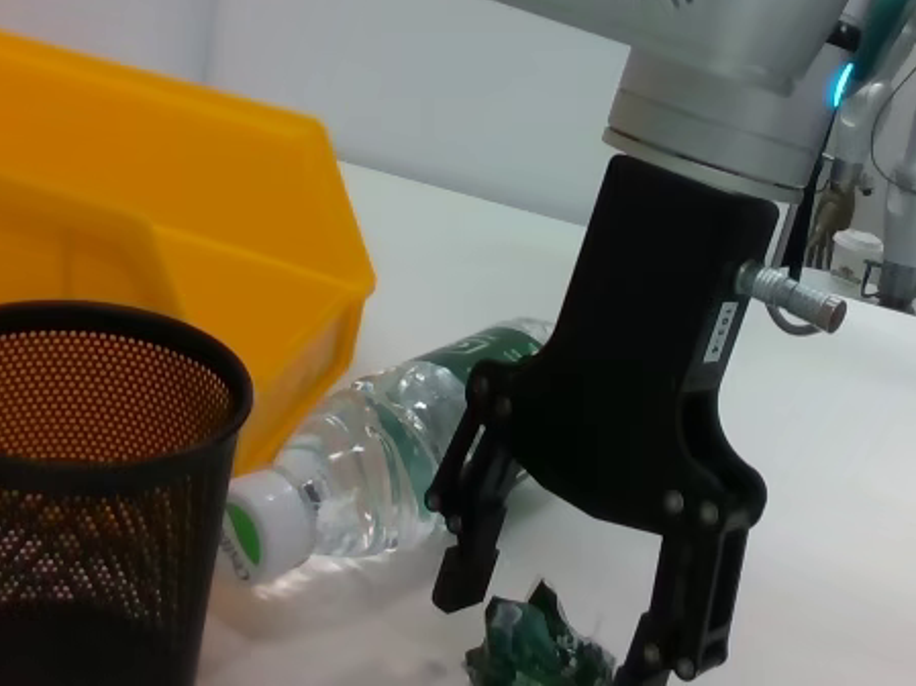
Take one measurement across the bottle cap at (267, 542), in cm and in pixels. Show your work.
Actual size ≈ 3.2 cm
Endpoints: (261, 583), (278, 472)
Size in the image = √((278 − 261)² + (583 − 472)²) = 112 px
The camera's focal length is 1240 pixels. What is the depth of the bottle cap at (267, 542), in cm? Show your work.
Depth = focal length × actual size / size in the image = 1240 × 3.2 / 112 = 35.4 cm
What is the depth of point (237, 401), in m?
0.314
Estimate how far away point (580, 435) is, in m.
0.316
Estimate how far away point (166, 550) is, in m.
0.296
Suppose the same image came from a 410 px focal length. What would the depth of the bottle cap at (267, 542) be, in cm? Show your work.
Depth = focal length × actual size / size in the image = 410 × 3.2 / 112 = 11.7 cm
